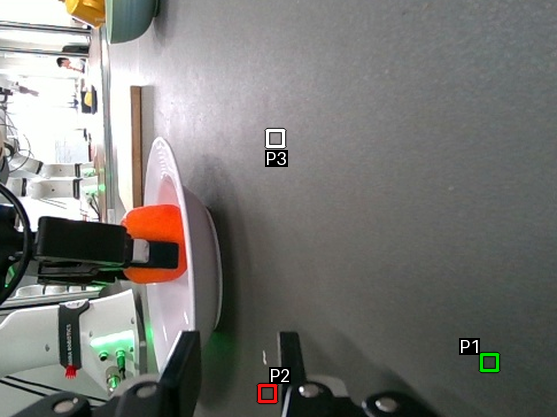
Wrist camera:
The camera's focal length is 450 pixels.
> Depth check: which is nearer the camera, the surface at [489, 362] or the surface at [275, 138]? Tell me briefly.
The closer one is the surface at [489, 362].
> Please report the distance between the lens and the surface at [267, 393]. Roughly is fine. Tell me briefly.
The camera is 25 cm from the surface at [267, 393].
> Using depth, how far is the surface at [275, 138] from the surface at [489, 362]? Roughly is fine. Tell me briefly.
It comes to 15 cm.
